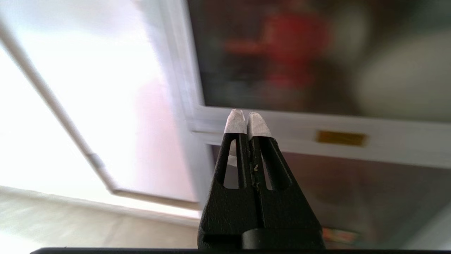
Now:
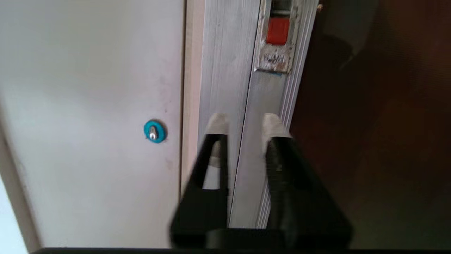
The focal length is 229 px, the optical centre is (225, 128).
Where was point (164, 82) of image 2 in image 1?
out of view
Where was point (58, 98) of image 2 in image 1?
out of view
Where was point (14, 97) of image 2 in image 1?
out of view
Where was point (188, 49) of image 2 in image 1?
out of view
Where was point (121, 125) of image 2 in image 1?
out of view
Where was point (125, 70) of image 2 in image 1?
out of view
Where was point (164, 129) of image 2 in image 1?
out of view
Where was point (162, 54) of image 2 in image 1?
out of view
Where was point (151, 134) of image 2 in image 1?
out of view
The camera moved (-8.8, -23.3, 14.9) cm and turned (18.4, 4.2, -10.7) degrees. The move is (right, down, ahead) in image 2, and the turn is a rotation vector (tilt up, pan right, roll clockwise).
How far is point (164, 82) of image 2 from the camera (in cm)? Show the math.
Match in image 1: out of view, so can't triangulate
Depth by eye: about 42.1 cm
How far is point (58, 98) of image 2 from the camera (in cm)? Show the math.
Match in image 1: out of view, so can't triangulate
Depth by eye: about 49.5 cm
